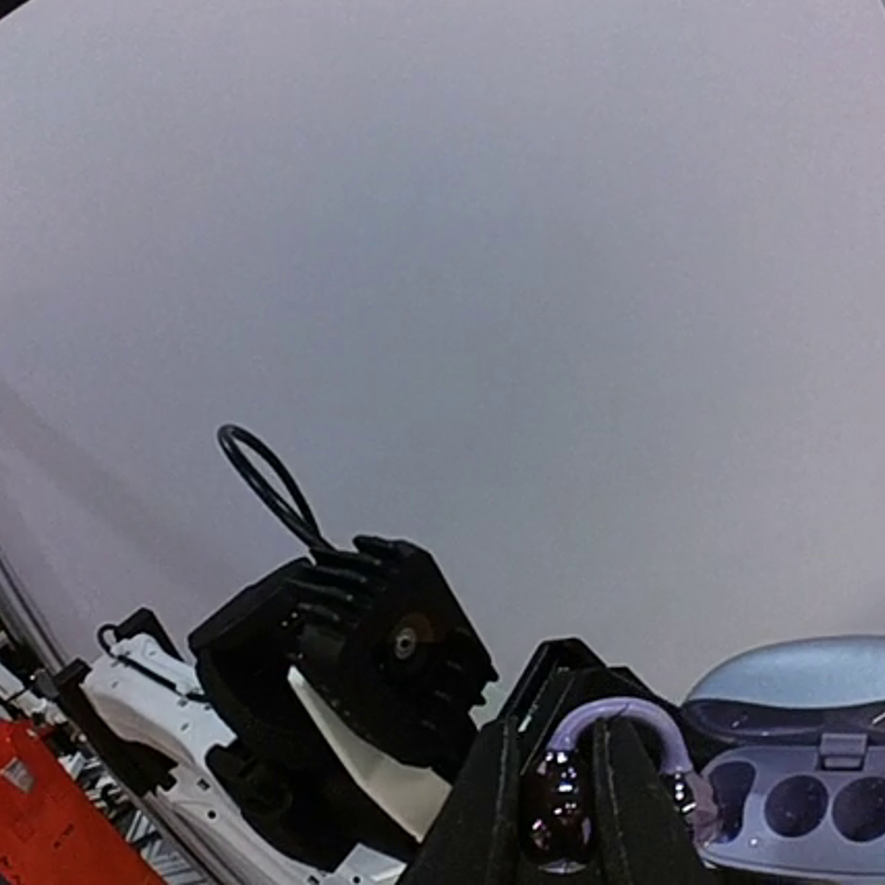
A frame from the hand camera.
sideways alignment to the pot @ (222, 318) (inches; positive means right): Not in view
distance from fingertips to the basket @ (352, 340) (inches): No basket in view
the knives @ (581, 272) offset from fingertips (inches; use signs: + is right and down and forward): Not visible
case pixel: (844, 767)
